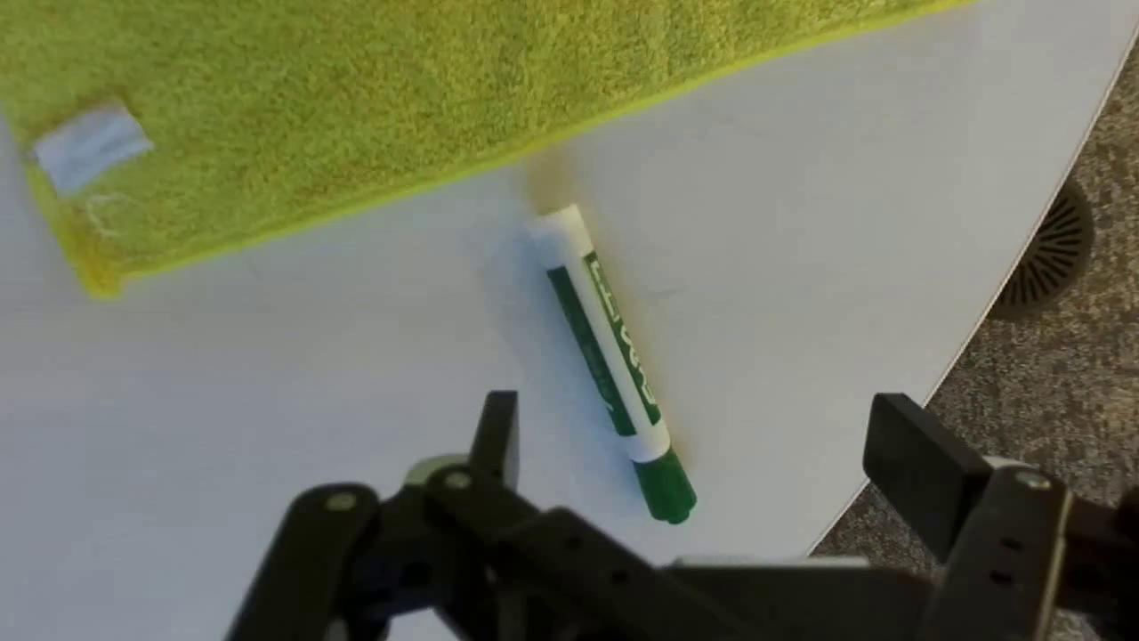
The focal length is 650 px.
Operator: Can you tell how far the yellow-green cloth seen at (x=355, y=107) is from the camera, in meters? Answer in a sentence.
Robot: The yellow-green cloth seen at (x=355, y=107) appears at a camera distance of 0.210 meters.
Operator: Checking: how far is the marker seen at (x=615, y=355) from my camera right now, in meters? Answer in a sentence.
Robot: The camera sees the marker seen at (x=615, y=355) at a depth of 0.223 meters.
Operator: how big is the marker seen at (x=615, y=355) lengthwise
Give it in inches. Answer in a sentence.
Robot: Tip to tip, the marker seen at (x=615, y=355) measures about 4.8 inches.
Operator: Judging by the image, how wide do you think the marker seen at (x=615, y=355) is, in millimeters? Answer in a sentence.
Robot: To fit around the marker seen at (x=615, y=355), the fingers should spread 17 millimeters.
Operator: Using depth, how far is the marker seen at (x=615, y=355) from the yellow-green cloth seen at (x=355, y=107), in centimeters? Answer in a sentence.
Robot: The 3D distance between the marker seen at (x=615, y=355) and the yellow-green cloth seen at (x=355, y=107) comes to 11.7 centimeters.
